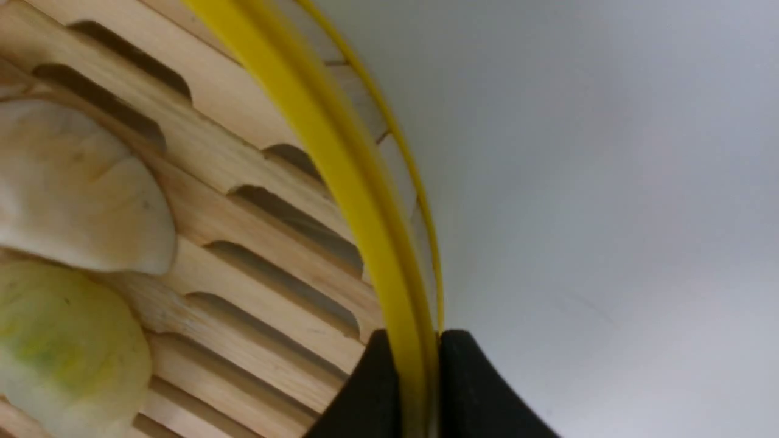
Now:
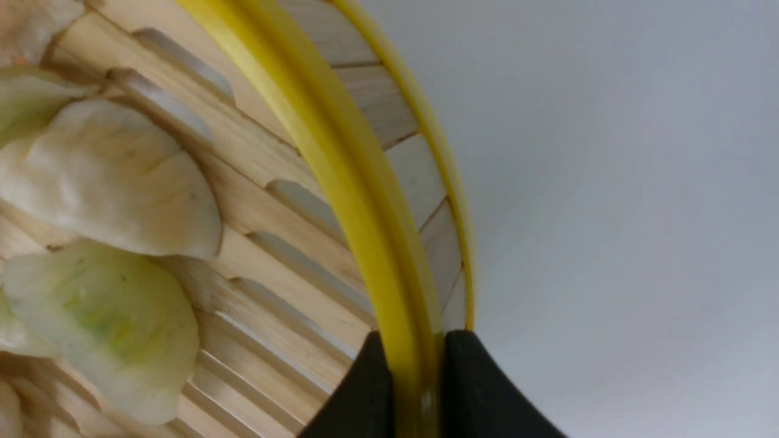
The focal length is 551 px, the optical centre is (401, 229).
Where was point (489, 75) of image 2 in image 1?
out of view
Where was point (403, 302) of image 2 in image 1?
moved
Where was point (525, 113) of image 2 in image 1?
out of view
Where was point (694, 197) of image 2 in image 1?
out of view
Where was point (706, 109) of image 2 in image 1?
out of view
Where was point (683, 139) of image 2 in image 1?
out of view
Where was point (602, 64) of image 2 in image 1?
out of view
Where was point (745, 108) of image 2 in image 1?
out of view
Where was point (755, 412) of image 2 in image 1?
[692, 176]
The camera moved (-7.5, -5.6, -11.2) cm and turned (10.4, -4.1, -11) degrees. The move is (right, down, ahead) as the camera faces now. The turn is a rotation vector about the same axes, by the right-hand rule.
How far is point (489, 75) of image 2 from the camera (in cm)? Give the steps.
Match in image 1: out of view, so can't triangulate
Estimated depth ≈ 26.3 cm
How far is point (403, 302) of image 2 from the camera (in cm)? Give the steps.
Match in image 1: it moved, so can't triangulate
Estimated depth ≈ 8.6 cm
